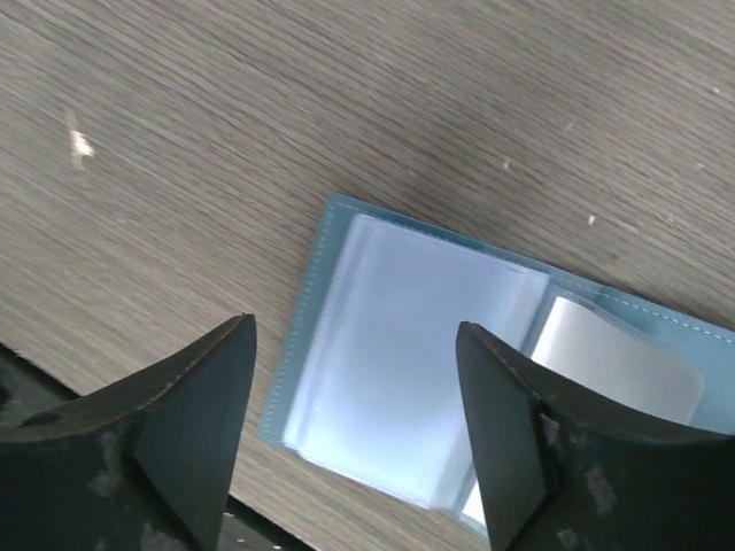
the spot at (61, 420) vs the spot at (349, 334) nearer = spot at (61, 420)
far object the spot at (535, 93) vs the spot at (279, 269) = spot at (279, 269)
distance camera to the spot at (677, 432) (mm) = 67
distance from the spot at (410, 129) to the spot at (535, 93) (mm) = 43
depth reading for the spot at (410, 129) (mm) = 176
